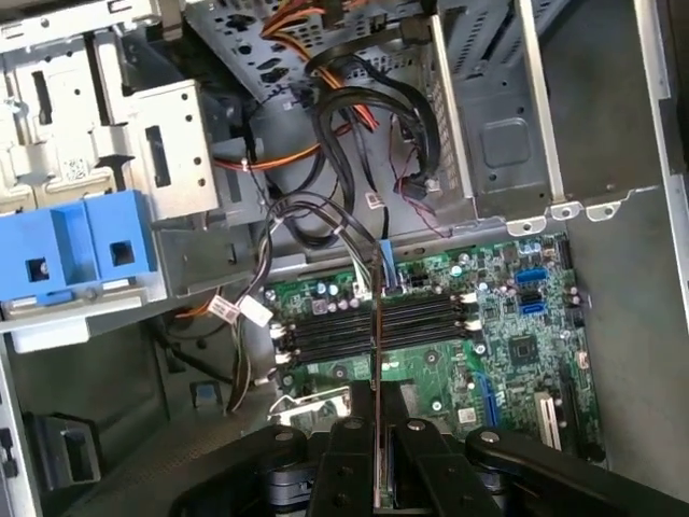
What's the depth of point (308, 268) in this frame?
approx. 35.2 centimetres
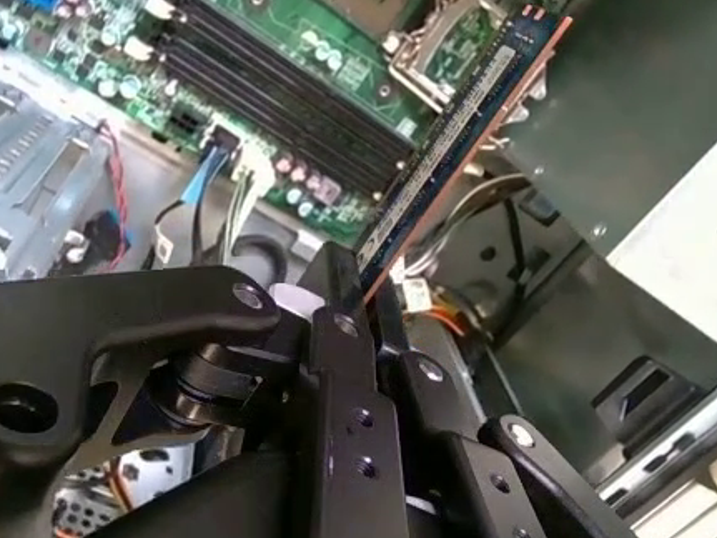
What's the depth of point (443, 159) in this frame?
approx. 13.8 centimetres
